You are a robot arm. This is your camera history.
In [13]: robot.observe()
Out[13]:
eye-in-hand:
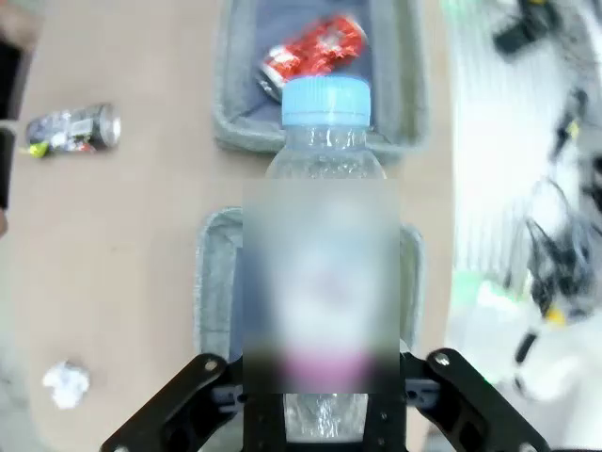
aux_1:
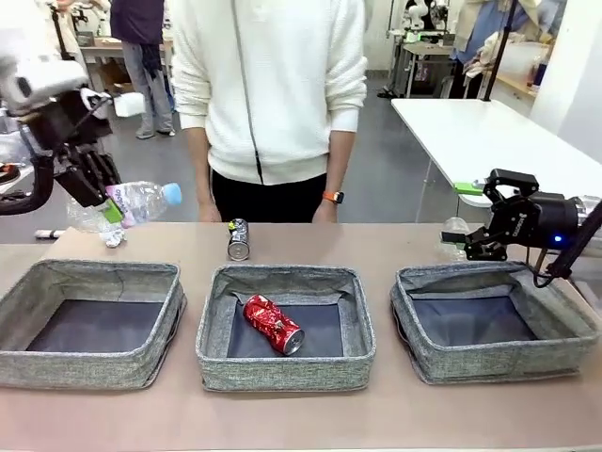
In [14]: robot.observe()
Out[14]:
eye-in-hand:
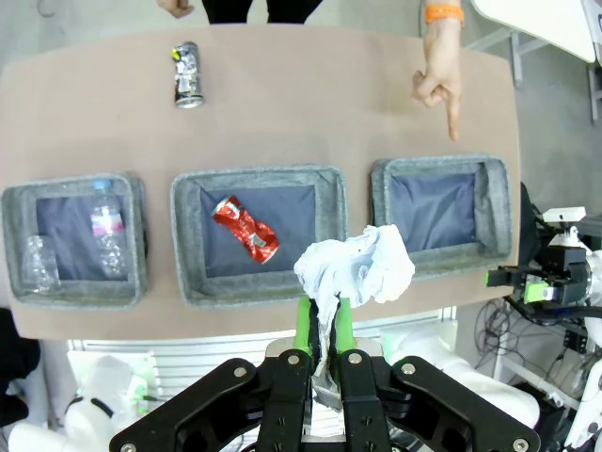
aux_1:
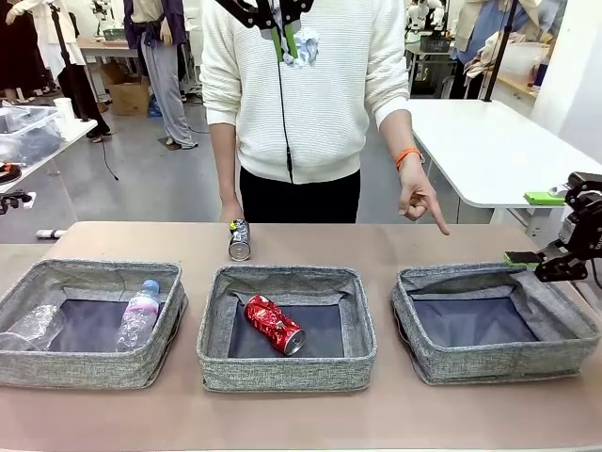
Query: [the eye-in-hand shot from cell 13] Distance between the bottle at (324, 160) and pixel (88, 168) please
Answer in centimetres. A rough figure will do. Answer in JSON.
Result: {"answer_cm": 37}
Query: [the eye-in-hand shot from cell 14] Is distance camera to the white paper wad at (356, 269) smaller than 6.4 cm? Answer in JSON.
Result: {"answer": false}
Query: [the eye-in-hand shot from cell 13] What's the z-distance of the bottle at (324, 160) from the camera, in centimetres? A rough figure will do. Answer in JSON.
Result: {"answer_cm": 10}
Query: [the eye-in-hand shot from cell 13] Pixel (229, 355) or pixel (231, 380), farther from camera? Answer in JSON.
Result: {"answer": "pixel (229, 355)"}
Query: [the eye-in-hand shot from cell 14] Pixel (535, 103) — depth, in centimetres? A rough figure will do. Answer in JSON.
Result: {"answer_cm": 181}
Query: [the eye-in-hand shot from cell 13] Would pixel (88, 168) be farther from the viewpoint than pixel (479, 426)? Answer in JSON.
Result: {"answer": true}
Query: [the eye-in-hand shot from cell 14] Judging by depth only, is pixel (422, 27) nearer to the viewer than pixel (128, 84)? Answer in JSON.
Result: {"answer": false}
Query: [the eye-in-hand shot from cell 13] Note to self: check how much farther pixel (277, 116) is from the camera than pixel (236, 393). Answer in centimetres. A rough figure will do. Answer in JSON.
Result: {"answer_cm": 27}
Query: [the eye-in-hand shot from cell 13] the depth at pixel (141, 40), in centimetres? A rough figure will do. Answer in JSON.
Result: {"answer_cm": 35}
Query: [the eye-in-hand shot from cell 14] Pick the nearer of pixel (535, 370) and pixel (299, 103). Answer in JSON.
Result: {"answer": "pixel (299, 103)"}
